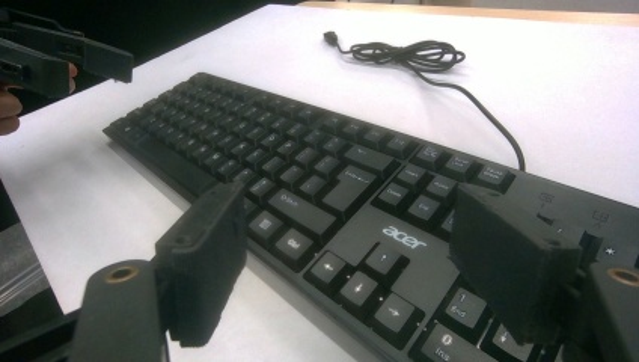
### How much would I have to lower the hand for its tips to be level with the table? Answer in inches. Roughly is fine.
The tips are 3 inches up.

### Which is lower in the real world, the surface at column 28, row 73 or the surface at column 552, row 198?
The surface at column 552, row 198 is lower.

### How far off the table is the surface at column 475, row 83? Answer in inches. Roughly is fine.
It's 0 inches up.

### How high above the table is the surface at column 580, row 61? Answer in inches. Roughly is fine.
It's 0 inches up.

